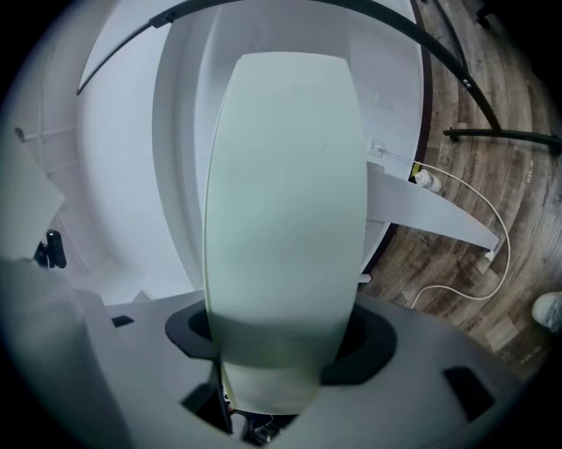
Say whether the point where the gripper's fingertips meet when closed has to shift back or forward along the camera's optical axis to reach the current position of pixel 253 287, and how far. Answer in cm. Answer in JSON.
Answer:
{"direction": "back", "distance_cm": 4.6}

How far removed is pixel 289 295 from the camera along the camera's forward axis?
2.37 inches

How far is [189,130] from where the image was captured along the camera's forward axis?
1.851 feet

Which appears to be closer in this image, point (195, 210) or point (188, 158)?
point (188, 158)

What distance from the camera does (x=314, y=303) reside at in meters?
0.060

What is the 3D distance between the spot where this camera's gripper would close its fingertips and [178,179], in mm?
904

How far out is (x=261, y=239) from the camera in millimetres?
59

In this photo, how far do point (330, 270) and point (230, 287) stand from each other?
0.050 meters

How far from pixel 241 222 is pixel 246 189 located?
15 mm

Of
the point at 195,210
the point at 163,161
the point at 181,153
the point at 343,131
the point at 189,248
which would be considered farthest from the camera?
the point at 189,248

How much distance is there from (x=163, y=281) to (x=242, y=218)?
146.4 cm

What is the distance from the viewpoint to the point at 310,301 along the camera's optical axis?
60 millimetres

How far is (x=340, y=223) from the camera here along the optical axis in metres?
0.059

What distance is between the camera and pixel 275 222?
5.9 cm

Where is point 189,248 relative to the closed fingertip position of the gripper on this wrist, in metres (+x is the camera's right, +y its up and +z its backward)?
(-0.744, -0.164, -0.845)

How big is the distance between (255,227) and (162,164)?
834 millimetres

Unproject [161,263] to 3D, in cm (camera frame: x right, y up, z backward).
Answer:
(-109.3, -37.8, -93.8)

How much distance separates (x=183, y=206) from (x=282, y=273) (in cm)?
99.4

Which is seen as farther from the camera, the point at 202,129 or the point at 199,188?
the point at 199,188

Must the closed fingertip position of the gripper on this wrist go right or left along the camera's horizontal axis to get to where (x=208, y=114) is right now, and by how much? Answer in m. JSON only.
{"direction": "left", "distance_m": 0.368}

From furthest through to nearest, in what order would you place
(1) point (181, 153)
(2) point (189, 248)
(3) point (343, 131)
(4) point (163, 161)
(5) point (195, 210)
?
(2) point (189, 248) → (5) point (195, 210) → (1) point (181, 153) → (4) point (163, 161) → (3) point (343, 131)

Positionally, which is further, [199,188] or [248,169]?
[199,188]

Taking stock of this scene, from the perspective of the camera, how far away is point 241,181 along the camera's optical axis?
59mm

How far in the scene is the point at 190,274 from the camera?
40.19 inches

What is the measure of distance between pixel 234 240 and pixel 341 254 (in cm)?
5.1

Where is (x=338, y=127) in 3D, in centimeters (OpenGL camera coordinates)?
(3.0, 5.0, -5.8)

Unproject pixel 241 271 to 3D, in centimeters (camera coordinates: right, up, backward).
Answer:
(-1.9, -2.4, -6.0)
